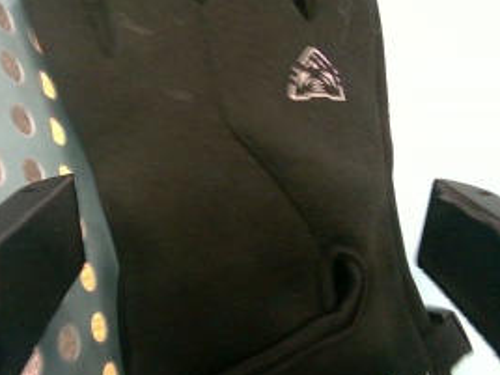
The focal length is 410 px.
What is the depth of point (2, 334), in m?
0.063
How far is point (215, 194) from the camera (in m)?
0.092
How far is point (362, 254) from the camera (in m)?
0.091
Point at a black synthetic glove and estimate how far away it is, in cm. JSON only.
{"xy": [221, 75], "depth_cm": 9.3}
